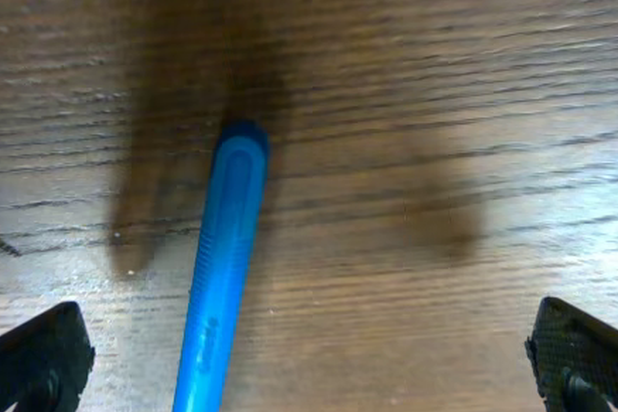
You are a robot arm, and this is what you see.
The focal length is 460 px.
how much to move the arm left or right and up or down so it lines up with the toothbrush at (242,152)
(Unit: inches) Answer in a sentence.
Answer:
Getting the TCP in line with the toothbrush takes 0.5 inches left and 1.5 inches up.
